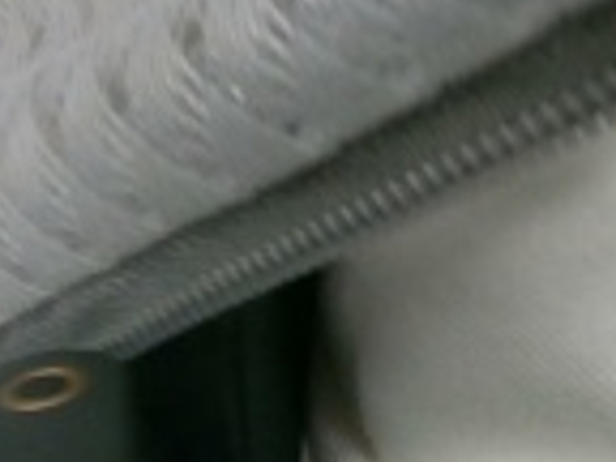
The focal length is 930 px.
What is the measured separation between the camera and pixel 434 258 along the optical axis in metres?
0.075

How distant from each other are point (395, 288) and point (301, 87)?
0.020 metres

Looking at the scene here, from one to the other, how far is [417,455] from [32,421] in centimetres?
3.0

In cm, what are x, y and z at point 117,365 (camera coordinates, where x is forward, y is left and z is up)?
(7.6, 1.4, -1.1)

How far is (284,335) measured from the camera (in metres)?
0.086

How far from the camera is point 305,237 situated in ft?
0.236

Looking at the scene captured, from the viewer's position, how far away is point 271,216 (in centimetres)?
7.3

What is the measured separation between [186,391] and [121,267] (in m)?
0.012

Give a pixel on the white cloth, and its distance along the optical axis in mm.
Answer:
[549, 412], 72 mm

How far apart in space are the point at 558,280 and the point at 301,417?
0.030m

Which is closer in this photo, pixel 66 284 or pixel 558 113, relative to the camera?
pixel 558 113

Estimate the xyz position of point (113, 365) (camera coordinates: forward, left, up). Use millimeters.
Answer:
(76, 15, -11)

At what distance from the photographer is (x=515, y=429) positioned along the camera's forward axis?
73 millimetres

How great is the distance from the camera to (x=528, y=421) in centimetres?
7.3

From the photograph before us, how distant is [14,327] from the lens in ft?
0.313

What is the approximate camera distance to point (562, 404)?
0.071 meters
